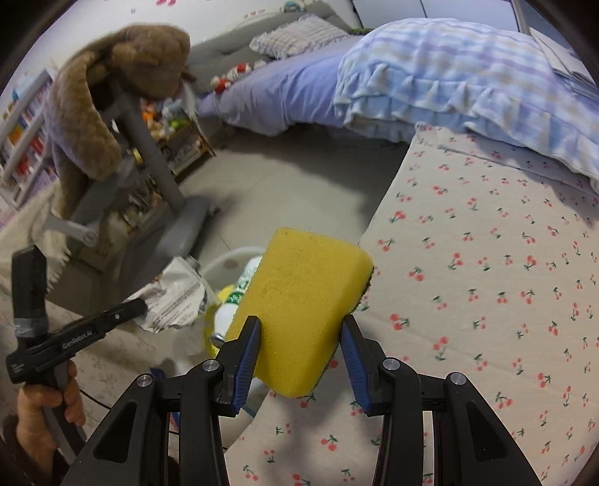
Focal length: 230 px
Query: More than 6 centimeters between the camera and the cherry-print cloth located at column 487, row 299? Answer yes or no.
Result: yes
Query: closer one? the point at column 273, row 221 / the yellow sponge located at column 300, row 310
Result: yellow sponge located at column 300, row 310
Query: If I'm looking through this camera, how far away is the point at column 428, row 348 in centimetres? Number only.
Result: 14.9
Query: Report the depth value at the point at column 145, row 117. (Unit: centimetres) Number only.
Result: 100.2
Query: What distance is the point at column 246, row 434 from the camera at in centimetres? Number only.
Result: 15.9
